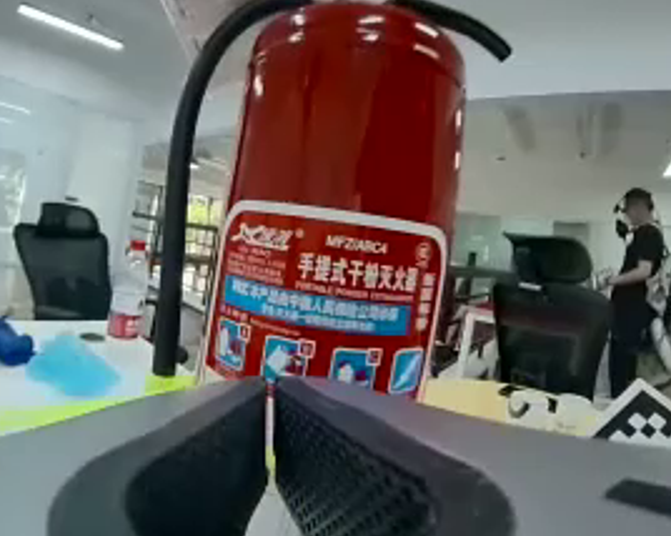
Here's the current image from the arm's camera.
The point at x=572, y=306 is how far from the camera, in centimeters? The estimated depth of the point at x=572, y=306 from the camera is 116.7 cm.
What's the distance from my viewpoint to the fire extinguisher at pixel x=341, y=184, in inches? The camera is separated from the fire extinguisher at pixel x=341, y=184 by 6.2 in.
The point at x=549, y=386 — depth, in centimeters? Looking through the camera, the point at x=549, y=386 is about 125.0 cm away.
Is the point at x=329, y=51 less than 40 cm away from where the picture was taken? yes
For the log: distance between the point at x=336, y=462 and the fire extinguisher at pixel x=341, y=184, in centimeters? The real-world distance between the point at x=336, y=462 and the fire extinguisher at pixel x=341, y=184 is approximately 10.5 cm.
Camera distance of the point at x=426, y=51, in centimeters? The point at x=426, y=51 is at a depth of 16.1 cm.
